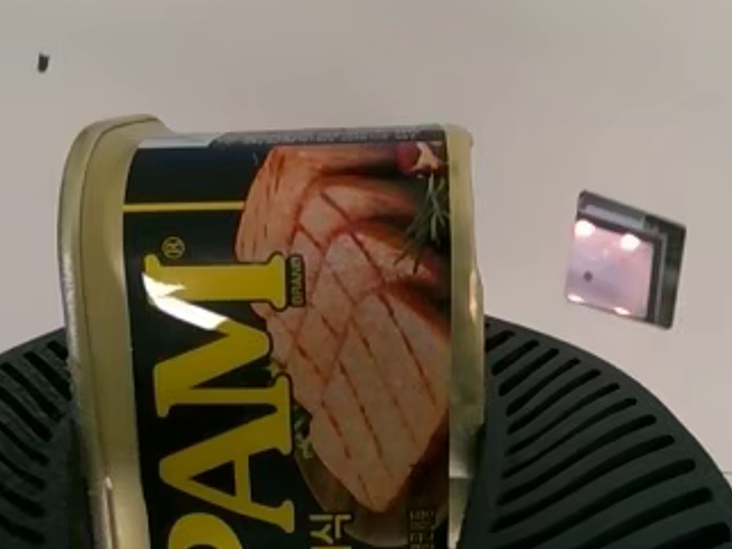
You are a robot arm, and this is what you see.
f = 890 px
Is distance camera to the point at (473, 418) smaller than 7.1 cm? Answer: No
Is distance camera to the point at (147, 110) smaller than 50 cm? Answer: Yes
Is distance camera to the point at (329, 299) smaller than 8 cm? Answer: No
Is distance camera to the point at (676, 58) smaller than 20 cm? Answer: No
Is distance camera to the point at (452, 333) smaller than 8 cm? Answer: No
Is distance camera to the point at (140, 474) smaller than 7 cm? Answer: No
